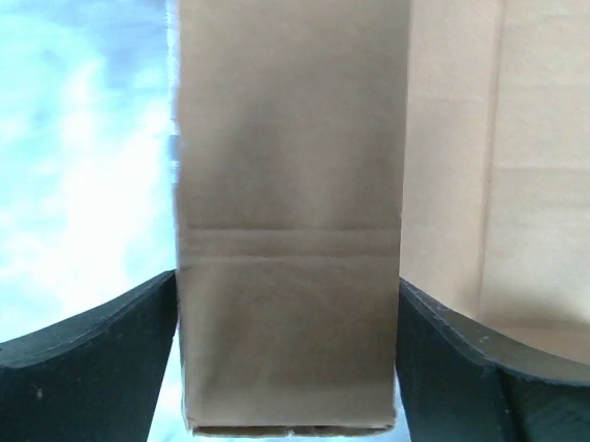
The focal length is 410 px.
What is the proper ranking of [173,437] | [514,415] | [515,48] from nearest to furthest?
[514,415], [515,48], [173,437]

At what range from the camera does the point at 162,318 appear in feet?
0.434

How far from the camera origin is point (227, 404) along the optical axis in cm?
12.9

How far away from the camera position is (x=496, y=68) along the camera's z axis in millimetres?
200

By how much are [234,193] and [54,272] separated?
0.483 ft

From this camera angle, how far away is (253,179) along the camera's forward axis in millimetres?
113

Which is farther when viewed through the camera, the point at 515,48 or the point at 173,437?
the point at 173,437

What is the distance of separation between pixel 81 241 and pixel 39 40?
9.4 centimetres

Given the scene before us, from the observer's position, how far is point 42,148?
19.2 centimetres

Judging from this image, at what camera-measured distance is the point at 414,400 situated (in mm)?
114

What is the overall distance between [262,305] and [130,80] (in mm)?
133

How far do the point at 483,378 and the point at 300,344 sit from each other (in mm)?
63

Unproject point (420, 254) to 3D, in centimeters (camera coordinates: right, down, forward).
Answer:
(6.7, 1.8, 21.6)

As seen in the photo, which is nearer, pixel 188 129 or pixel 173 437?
pixel 188 129

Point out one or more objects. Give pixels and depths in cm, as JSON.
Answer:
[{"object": "brown cardboard", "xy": [289, 242], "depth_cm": 11.8}]

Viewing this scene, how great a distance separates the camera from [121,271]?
8.44 inches

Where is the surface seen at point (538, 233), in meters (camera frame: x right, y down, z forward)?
(0.128, 0.007, 0.209)

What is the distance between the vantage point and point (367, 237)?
120 millimetres
